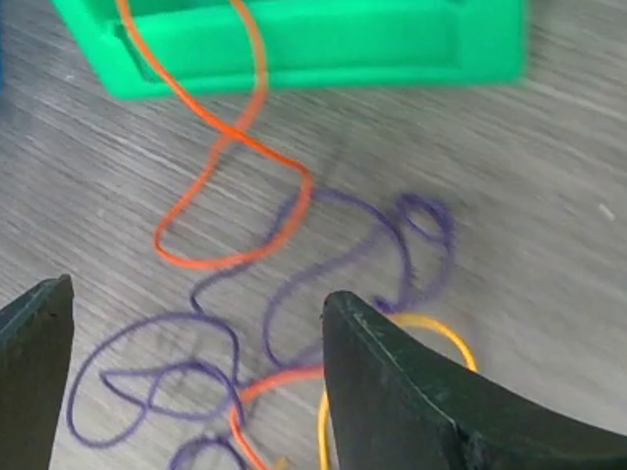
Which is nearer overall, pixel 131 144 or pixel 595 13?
pixel 595 13

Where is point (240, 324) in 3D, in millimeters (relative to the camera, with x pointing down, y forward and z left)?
(31, 238, 26)

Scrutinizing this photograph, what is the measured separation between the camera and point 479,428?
76mm

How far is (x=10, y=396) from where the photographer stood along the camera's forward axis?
0.097 meters

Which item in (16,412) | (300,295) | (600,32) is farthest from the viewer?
(300,295)

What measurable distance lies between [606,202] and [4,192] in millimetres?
212

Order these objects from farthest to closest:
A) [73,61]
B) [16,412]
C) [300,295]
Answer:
[73,61] > [300,295] > [16,412]

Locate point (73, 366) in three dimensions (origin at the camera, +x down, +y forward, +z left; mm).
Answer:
(51, 260, 93)

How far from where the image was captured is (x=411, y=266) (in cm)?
21.9

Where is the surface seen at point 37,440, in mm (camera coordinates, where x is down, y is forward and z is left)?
(35, 114, 47)

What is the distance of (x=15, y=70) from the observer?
26.0 cm

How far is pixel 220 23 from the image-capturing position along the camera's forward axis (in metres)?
0.184

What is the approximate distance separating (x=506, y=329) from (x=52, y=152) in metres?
0.172

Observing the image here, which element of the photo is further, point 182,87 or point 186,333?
point 186,333

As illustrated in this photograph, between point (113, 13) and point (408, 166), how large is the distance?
0.099 m

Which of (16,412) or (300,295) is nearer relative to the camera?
(16,412)

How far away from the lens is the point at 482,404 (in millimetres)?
87

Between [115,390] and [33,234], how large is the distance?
2.73 inches

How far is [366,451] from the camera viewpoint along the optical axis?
0.109m

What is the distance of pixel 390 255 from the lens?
0.725ft

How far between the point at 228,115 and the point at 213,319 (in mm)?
71

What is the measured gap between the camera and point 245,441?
0.788 feet

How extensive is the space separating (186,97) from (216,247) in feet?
0.192
